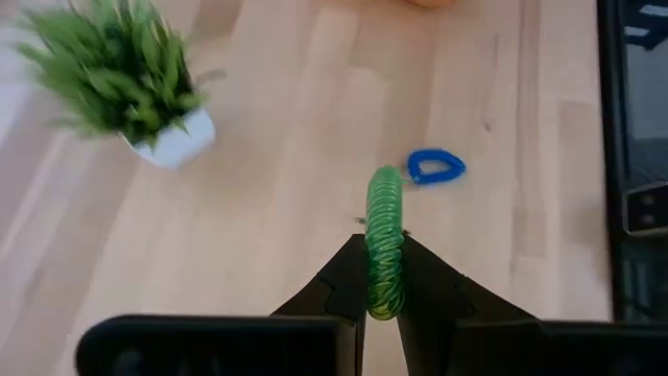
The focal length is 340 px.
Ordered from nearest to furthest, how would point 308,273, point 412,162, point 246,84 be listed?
1. point 308,273
2. point 412,162
3. point 246,84

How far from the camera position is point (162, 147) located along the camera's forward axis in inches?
11.39

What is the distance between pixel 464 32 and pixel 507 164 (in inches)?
6.62

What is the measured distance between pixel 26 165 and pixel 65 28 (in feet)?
0.668

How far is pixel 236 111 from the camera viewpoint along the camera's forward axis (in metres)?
0.354

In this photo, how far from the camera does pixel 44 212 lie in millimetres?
316

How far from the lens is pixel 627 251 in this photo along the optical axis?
313 millimetres

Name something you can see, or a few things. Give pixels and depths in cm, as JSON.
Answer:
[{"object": "green spring keychain", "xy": [385, 242], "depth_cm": 9.1}]

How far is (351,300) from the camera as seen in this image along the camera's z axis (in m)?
0.065

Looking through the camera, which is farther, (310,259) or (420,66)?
(420,66)

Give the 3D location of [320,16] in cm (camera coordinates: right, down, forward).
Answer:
(-1.9, -20.6, 39.5)

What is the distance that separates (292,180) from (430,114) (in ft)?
0.531

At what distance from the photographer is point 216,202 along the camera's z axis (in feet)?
1.063

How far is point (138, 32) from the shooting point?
0.725 ft

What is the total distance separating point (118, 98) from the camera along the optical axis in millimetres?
226

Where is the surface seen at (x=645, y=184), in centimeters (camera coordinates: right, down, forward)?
(31.0, -0.7, 33.6)

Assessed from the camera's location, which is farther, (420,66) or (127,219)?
(420,66)

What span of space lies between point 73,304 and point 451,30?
1.562ft
